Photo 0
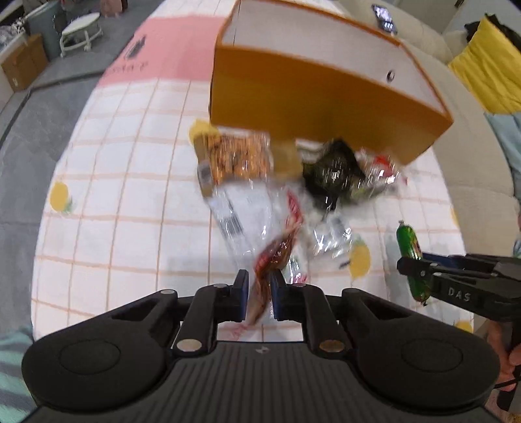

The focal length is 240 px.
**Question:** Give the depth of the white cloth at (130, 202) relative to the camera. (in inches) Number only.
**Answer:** 8.8

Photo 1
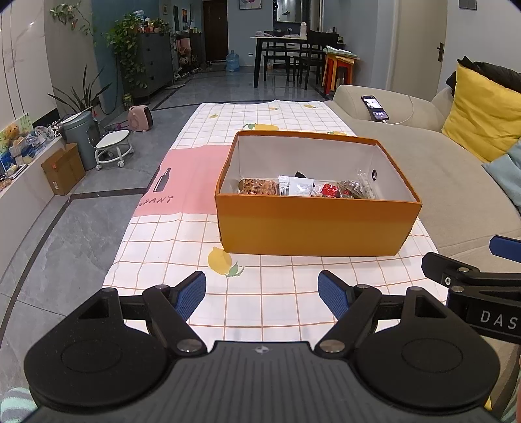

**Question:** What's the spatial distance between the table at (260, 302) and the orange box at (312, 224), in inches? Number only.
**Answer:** 5.0

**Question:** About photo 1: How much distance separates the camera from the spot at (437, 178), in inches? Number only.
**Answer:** 22.1

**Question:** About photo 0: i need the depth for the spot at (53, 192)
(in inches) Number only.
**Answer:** 8.1

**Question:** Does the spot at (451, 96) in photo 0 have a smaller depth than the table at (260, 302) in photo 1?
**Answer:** no

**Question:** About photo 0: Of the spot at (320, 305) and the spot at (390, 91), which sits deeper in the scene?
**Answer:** spot at (390, 91)

